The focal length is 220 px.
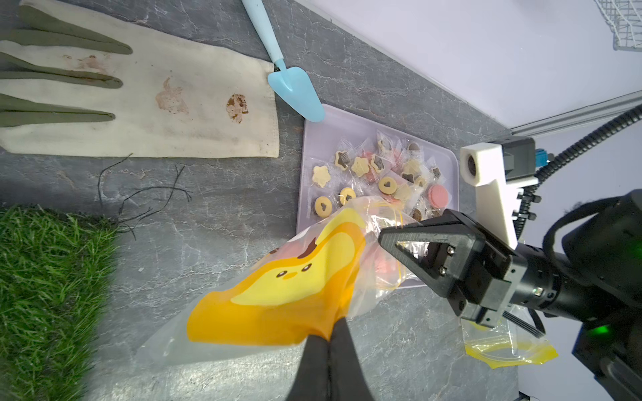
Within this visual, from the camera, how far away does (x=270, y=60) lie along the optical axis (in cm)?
32.7

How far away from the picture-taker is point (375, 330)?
0.383 m

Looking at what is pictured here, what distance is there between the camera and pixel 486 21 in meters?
0.395

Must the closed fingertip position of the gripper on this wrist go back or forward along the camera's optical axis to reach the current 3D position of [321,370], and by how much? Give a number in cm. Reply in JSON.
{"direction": "back", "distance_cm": 3.0}

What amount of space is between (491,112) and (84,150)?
0.831 metres

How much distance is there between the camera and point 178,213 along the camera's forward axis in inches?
10.25

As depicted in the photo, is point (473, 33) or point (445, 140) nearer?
point (473, 33)

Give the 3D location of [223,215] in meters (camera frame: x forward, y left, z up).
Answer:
(0.283, 0.126, -0.021)

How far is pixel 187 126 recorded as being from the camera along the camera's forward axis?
0.264m

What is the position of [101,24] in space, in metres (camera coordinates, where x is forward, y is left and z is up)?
(0.232, 0.229, 0.167)

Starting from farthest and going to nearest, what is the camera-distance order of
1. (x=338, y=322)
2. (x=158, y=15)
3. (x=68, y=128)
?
1. (x=158, y=15)
2. (x=68, y=128)
3. (x=338, y=322)

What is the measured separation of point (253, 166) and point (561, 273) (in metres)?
0.330

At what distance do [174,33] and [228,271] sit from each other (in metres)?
0.276

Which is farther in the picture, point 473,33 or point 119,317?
point 473,33

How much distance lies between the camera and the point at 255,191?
11.99 inches

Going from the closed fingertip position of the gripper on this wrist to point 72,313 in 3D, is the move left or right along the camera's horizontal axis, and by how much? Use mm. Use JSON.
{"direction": "left", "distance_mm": 216}

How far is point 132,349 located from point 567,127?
1.003m

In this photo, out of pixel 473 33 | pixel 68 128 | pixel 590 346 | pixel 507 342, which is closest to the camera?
pixel 590 346

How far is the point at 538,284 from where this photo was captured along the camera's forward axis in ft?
0.624

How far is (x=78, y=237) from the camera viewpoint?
0.200 m

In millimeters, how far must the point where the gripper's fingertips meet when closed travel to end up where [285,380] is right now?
281

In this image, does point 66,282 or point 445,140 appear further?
point 445,140

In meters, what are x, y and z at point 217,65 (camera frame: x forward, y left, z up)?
(0.285, 0.134, 0.156)

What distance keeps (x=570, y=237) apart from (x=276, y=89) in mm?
340

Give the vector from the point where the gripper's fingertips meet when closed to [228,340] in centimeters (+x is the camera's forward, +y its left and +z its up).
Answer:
(0.5, 4.3, -0.9)

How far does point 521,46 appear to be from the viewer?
43.6 cm

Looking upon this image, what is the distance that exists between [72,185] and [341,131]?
32.6 cm
